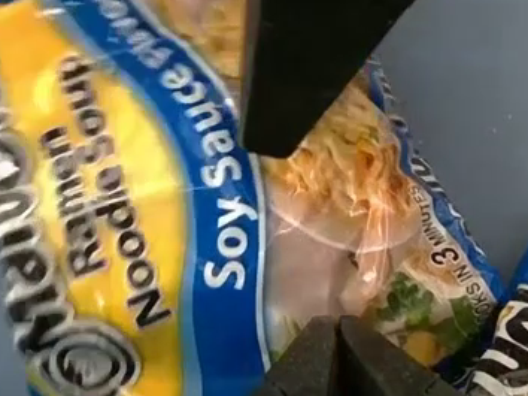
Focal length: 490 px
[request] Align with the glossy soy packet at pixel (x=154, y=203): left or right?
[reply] left
